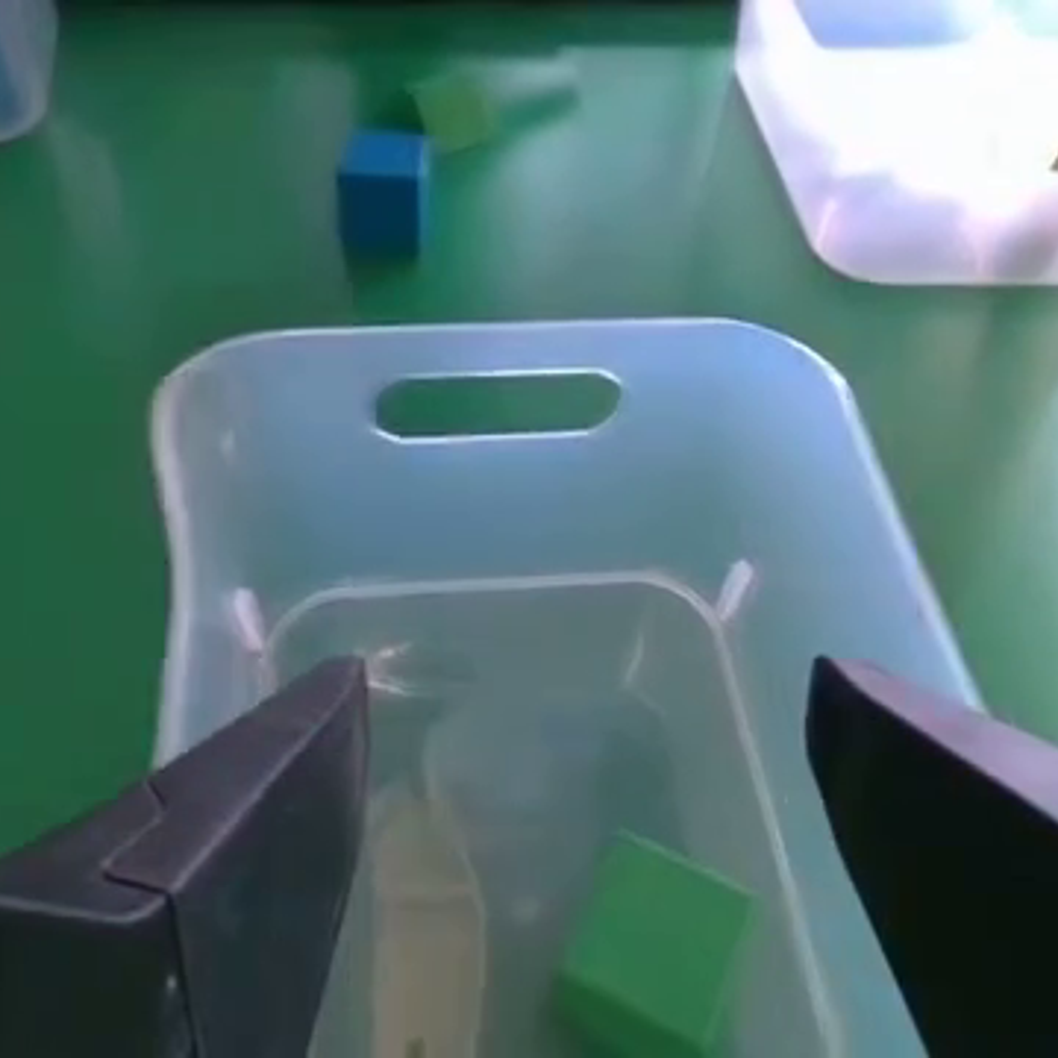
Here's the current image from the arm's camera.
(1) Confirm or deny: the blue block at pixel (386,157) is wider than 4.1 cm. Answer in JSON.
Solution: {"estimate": false}
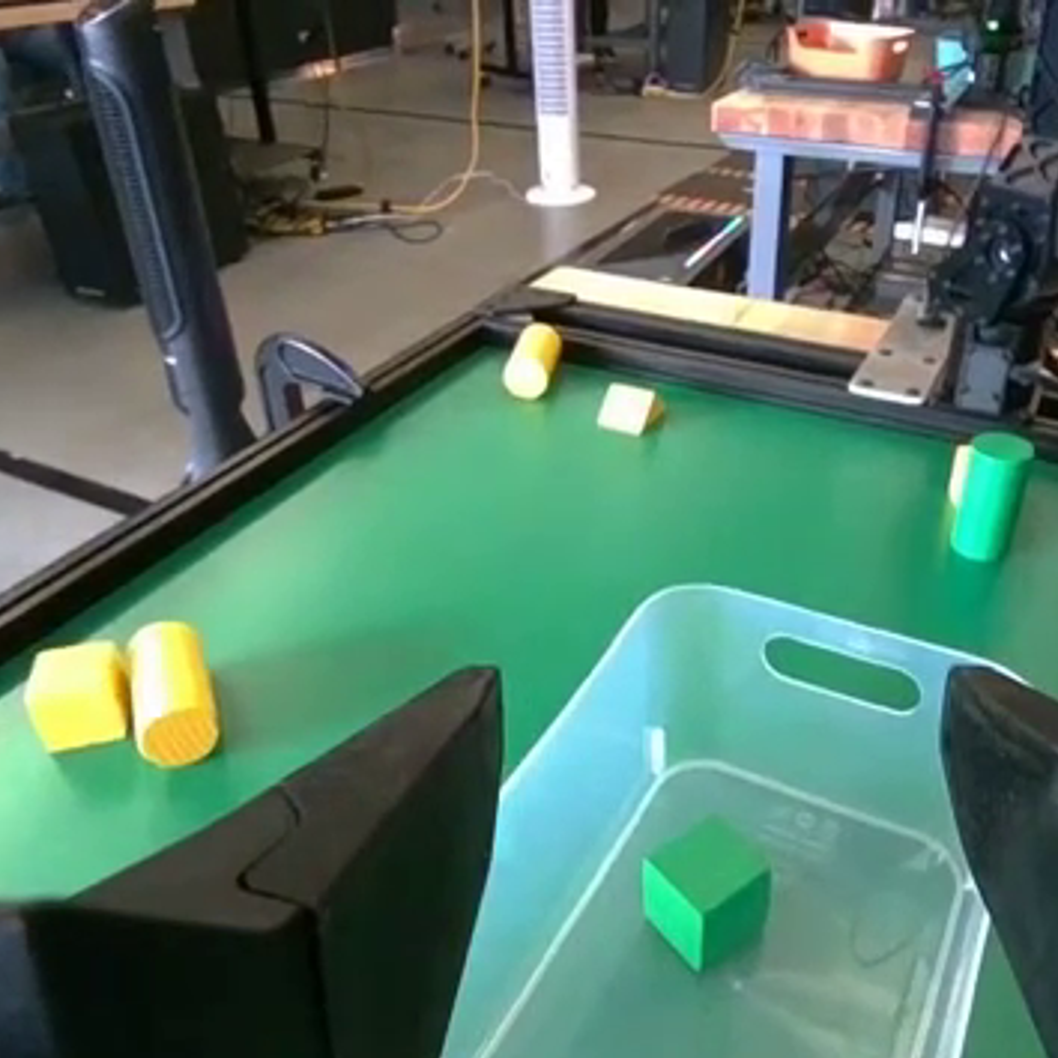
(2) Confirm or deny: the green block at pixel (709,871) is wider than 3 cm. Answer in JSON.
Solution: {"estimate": true}
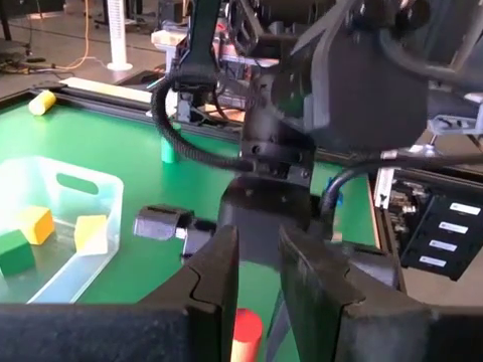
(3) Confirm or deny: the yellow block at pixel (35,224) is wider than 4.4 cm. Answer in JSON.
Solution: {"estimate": false}
